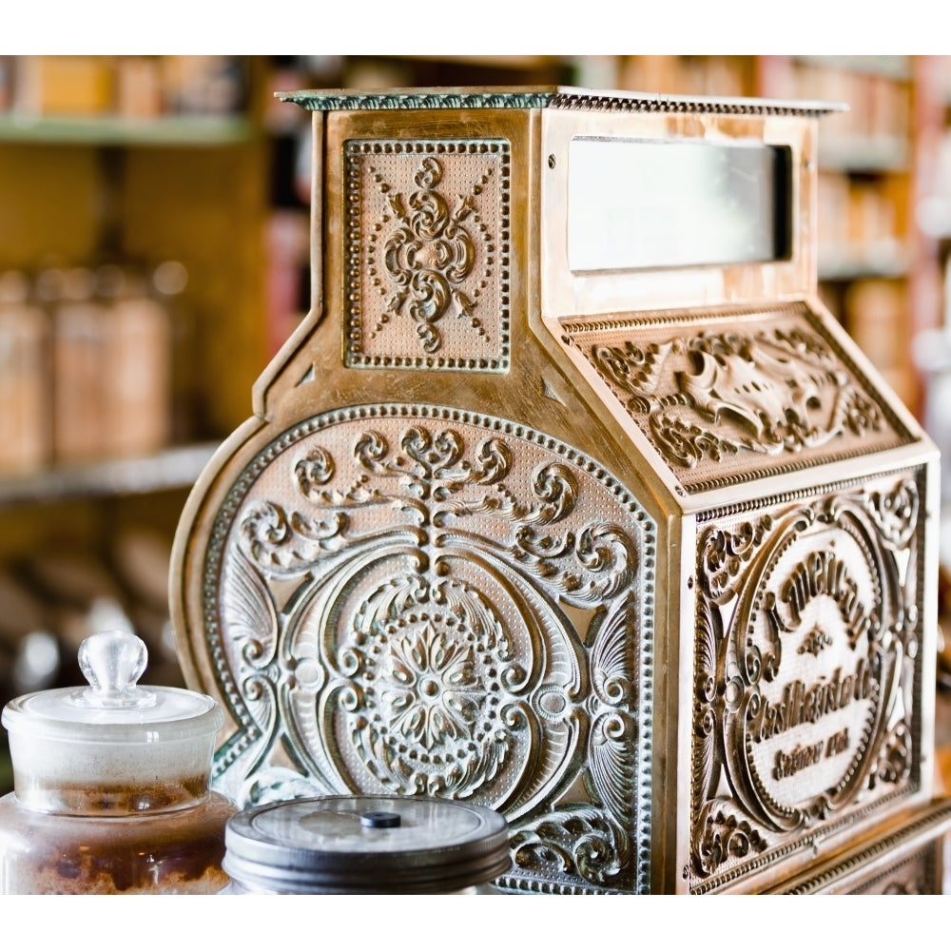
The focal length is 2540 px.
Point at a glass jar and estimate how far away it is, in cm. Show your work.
Position in the image: (365, 847)
Opposite edges: (225, 853), (508, 844)
Apparent size = √((508 − 225)² + (853 − 844)²) = 283 px
True size ≈ 11.0 cm
Distance = focal length × true size / apparent size = 2540 × 11.0 / 283 = 98.7 cm
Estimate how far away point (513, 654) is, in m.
1.13
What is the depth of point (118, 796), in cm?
104.7
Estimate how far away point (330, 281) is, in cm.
116.2
